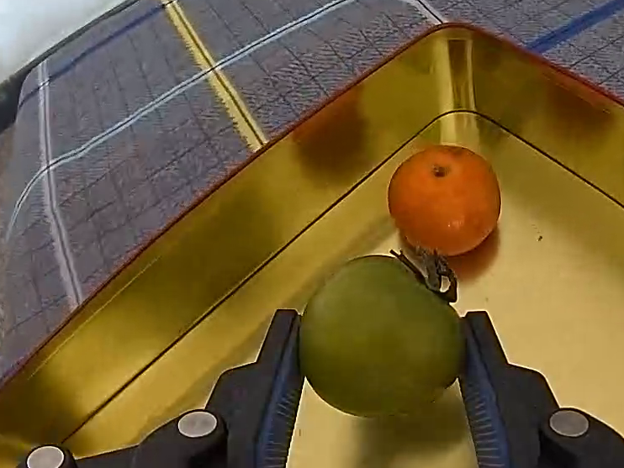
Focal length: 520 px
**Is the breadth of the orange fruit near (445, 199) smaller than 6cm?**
Yes

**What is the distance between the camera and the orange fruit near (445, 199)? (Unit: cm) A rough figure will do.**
16

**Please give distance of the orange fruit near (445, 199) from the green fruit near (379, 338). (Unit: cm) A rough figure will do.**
7

